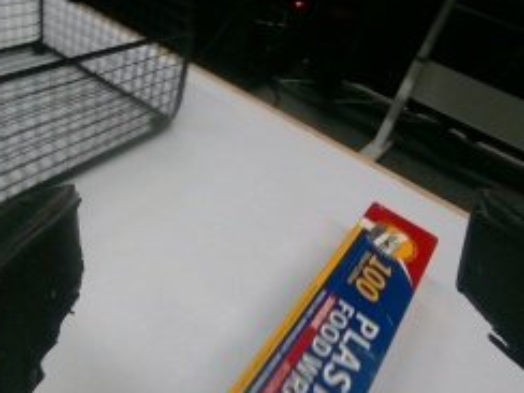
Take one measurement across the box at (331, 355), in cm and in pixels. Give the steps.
Real size ≈ 5.1 cm
Edge pixels: (285, 321), (371, 385)
Size in the image = √((371 - 285)² + (385 - 321)²) = 107 px
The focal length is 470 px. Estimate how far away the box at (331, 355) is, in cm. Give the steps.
Distance from the camera = focal length × real size / size in the image = 470 × 5.1 / 107 = 22.4 cm
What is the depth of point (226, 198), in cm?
39.4
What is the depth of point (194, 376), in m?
0.265
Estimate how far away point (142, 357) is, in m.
0.266
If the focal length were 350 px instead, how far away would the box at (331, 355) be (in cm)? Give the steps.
Distance from the camera = focal length × real size / size in the image = 350 × 5.1 / 107 = 16.7 cm
